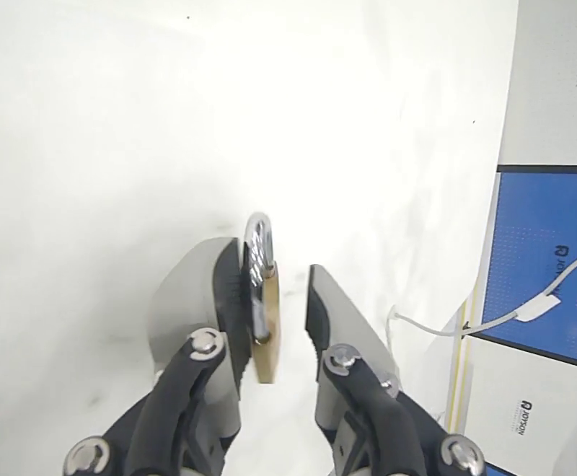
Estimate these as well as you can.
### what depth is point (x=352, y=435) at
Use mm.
approximately 76 mm

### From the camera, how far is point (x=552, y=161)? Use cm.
approximately 217.7 cm

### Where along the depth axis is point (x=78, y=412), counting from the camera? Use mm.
approximately 113 mm

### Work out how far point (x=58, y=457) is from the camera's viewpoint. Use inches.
approximately 4.3 in

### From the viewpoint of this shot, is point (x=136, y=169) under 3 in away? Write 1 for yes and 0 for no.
0

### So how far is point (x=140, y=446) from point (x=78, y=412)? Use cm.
approximately 7.1 cm

